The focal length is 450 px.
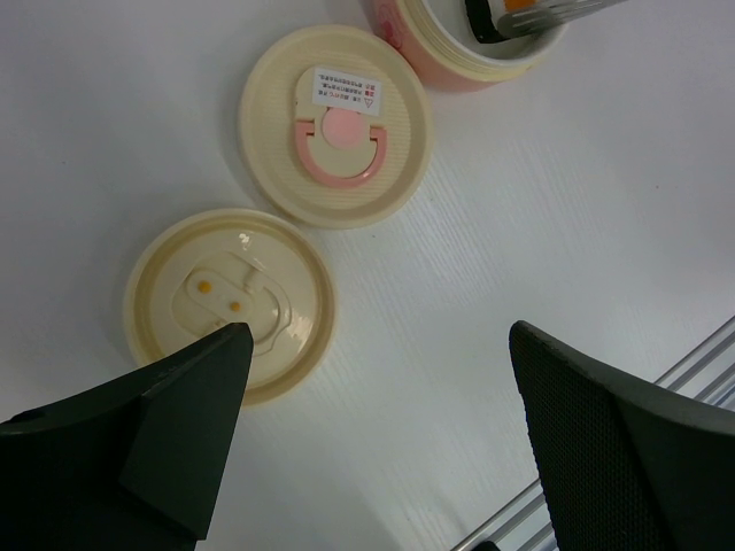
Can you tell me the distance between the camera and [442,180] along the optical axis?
301mm

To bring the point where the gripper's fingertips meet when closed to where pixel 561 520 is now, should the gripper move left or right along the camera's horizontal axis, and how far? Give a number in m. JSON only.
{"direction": "right", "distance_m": 0.045}

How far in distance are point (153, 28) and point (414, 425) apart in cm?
29.0

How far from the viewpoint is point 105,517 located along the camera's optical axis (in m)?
0.07

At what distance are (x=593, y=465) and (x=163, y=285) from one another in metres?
0.23

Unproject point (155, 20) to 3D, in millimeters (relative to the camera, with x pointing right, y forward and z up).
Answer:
(-115, 235, 136)

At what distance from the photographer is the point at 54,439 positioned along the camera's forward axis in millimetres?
62

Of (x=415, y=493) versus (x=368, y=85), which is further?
(x=415, y=493)

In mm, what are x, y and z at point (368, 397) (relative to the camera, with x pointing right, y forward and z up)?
(-4, 303, -82)

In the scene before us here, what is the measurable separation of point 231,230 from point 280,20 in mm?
124

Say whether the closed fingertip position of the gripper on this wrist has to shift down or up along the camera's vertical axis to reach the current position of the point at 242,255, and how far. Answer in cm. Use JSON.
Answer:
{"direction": "up", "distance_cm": 3.1}

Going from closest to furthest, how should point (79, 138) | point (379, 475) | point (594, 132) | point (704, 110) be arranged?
point (79, 138) → point (379, 475) → point (594, 132) → point (704, 110)

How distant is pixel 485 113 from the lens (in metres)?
0.31

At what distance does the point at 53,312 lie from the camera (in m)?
0.24

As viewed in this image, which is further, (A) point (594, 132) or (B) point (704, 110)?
(B) point (704, 110)

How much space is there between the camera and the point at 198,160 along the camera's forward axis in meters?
0.25

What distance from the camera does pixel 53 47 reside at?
22.2cm

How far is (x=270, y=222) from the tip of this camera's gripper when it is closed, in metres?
0.13

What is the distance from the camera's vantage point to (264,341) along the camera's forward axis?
0.27 m

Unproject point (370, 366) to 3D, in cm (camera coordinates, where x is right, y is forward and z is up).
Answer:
(-0.2, 30.0, -6.1)

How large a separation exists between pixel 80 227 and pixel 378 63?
18.9 centimetres

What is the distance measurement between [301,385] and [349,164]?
0.14 meters

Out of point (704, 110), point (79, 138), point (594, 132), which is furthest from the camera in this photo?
point (704, 110)

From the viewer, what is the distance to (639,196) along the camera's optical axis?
1.183 feet

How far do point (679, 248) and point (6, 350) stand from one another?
484mm

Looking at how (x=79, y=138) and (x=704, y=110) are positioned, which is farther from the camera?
(x=704, y=110)

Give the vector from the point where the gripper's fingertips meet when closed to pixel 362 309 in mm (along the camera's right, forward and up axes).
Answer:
(-8, 144, -2)
